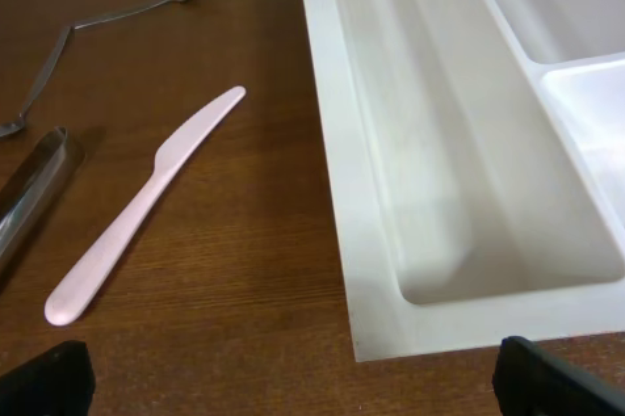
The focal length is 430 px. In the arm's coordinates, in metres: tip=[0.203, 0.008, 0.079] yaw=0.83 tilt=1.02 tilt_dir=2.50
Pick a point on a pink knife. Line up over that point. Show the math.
Pink knife: pixel (66, 303)
Spot straight below the gripper: (330, 414)
Error right in the picture ≈ -0.132 m
Error up in the picture ≈ 0.050 m
Picture right, in the arm's axes = (cos(yaw), sin(yaw)) = (cos(0.83), sin(0.83)) = (0.675, 0.738)
Picture up, in the arm's axes = (-sin(yaw), cos(yaw)) = (-0.738, 0.675)
Move = error right · picture right + error up · picture up = -0.132 · (0.675, 0.738) + 0.050 · (-0.738, 0.675) = (-0.126, -0.064) m
Target = tip + move = (0.203, 0.008) + (-0.126, -0.064) = (0.077, -0.056) m
Distance to move = √((-0.126)² + (-0.064)²) = 0.141 m
Lined up before moving (within 0.02 m)? 0.141 ≥ 0.02, so no
